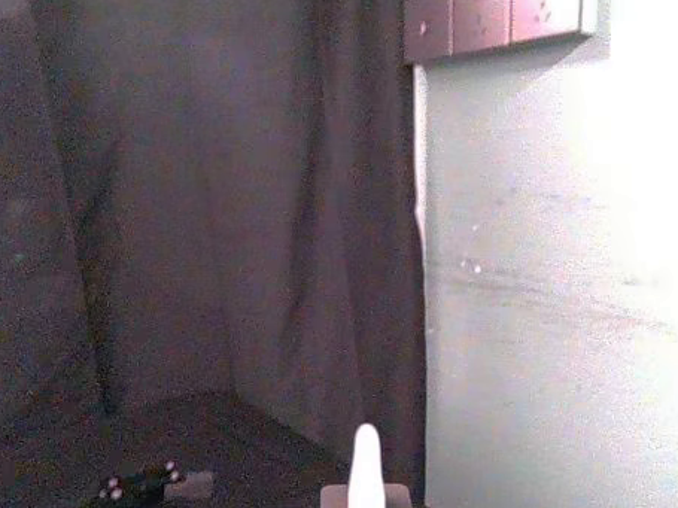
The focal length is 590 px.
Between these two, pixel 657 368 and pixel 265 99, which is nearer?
pixel 657 368

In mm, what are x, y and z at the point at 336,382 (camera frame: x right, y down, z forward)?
(-5, 212, 959)

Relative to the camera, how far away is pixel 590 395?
0.762 meters

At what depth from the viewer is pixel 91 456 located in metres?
0.704

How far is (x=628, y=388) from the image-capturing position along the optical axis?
72.4 cm

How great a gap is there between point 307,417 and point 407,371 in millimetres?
182

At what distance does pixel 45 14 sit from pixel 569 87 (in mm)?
634

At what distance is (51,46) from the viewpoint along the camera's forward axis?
2.287ft

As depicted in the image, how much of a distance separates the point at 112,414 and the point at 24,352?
0.159 metres

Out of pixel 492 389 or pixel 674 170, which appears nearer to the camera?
pixel 674 170

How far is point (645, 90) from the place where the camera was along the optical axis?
671 millimetres

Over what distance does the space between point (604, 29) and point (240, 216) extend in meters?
0.519

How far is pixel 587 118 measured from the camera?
0.724 m

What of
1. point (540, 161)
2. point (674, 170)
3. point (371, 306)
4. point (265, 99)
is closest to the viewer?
point (674, 170)

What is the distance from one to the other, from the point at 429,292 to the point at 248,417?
0.351m

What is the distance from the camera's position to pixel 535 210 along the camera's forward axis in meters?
0.792

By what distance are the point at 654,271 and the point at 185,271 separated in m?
0.606

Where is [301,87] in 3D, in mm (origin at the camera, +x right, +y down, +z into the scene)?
(-54, -239, 854)

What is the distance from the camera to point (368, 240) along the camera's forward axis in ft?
3.009

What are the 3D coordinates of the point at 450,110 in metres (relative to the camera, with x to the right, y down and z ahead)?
(0.163, -0.209, 0.874)

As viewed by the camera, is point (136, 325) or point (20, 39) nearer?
point (20, 39)

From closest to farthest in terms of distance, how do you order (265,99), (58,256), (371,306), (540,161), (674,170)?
(674,170) < (58,256) < (540,161) < (265,99) < (371,306)

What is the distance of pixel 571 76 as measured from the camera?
73.1 cm
